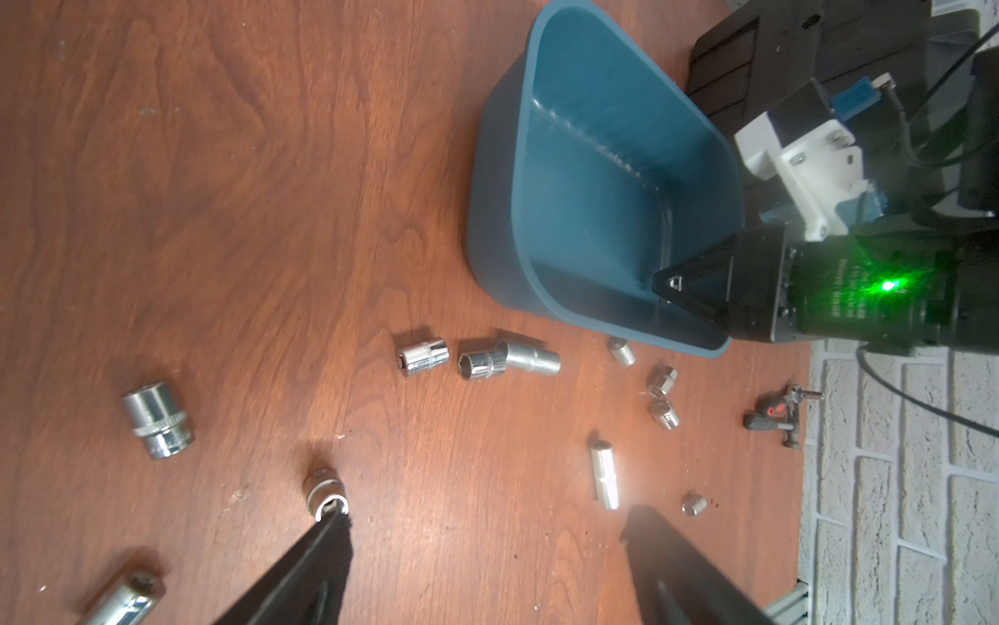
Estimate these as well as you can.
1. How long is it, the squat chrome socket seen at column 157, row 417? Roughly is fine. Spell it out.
Twenty-seven millimetres
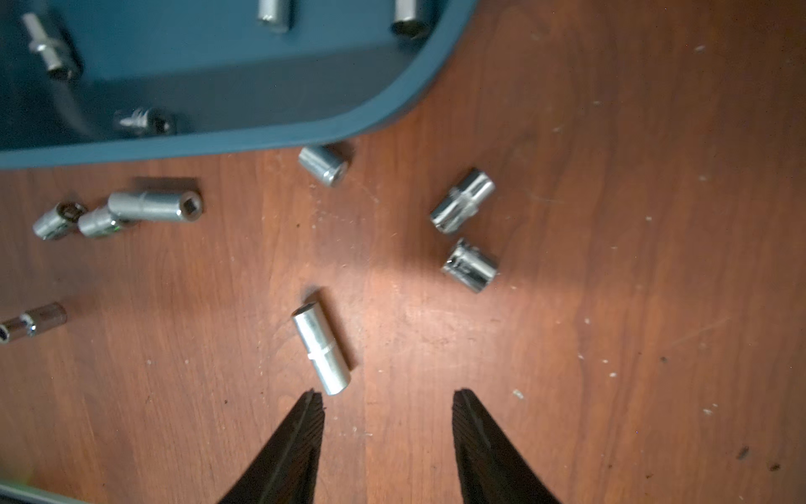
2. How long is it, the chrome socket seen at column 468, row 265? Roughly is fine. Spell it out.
Twenty-two millimetres
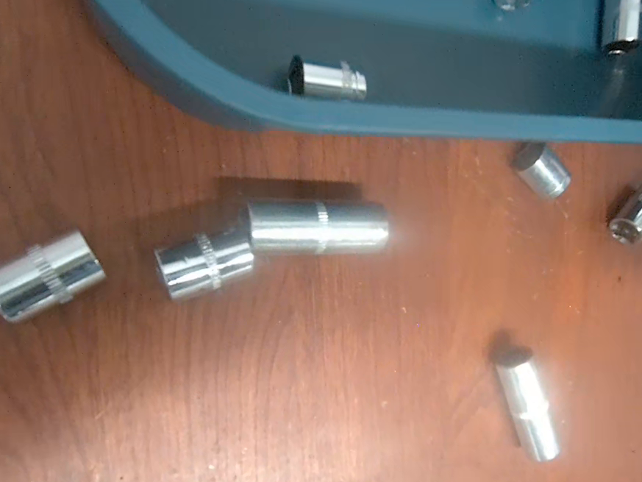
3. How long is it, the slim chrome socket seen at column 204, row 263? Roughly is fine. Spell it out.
Twenty-six millimetres
